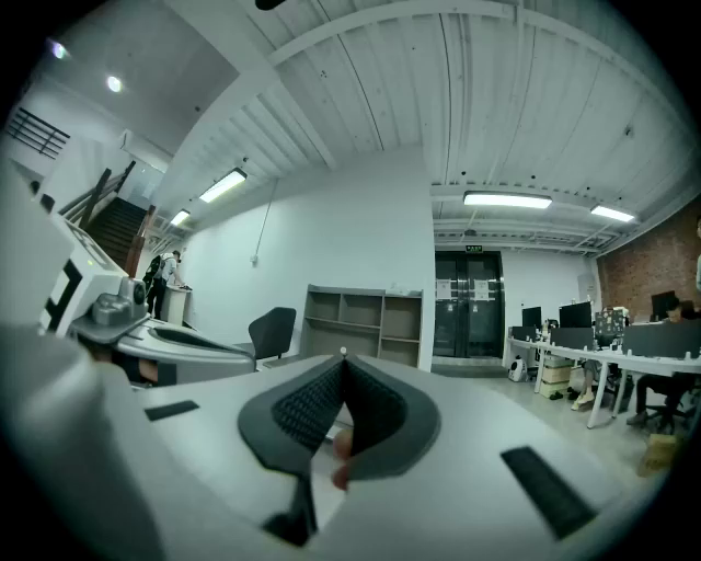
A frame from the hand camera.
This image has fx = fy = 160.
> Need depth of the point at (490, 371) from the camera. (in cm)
231.9 cm
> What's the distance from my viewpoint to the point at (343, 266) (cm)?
137.4 cm
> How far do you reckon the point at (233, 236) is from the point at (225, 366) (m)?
2.840 m
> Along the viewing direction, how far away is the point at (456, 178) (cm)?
172.5 cm
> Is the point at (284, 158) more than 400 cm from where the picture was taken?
no
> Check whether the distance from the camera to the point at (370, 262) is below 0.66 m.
no
